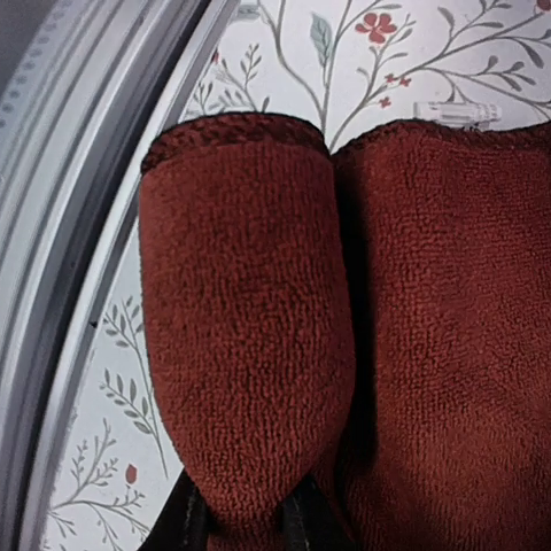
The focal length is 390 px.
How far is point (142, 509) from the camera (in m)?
0.13
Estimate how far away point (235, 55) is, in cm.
14.4
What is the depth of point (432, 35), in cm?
11.2
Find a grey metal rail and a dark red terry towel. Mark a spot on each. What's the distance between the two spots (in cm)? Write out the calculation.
Grey metal rail: pixel (23, 288), depth ≈ 17.6 cm
Dark red terry towel: pixel (251, 299), depth ≈ 6.8 cm
Difference across the image ≈ 11.2 cm
Depth difference = 17.6 - 6.8 = 10.8 cm
Total distance = √(difference across the image² + depth difference²) = √(11.2² + 10.8²) = 15.6 cm
